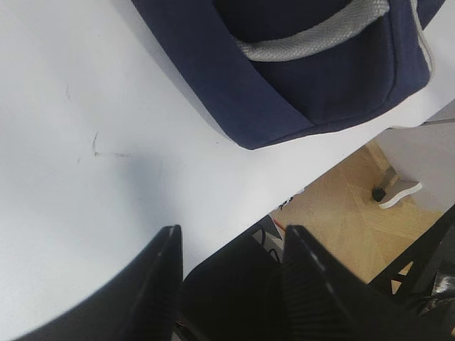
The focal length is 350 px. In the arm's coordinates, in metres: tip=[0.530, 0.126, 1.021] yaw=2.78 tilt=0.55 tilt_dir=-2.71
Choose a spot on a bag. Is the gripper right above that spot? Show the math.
Bag: pixel (283, 70)
Where the gripper would land: (135, 196)
Gap right in the picture: about 0.069 m
Gap up in the picture: about 0.089 m
Picture right, in the arm's axes = (cos(yaw), sin(yaw)) = (cos(2.78), sin(2.78)) = (-0.935, 0.354)
Picture up, in the arm's axes = (-sin(yaw), cos(yaw)) = (-0.354, -0.935)
Move = gap right * picture right + gap up * picture up = 0.069 * (-0.935, 0.354) + 0.089 * (-0.354, -0.935) = (-0.096, -0.059) m
New position = tip + move = (0.530, 0.126) + (-0.096, -0.059) = (0.434, 0.067) m
Length of the move = sqrt((-0.096)^2 + (-0.059)^2) = 0.113 m
Lined up (within 0.02 m)? 0.113 >= 0.02, so no
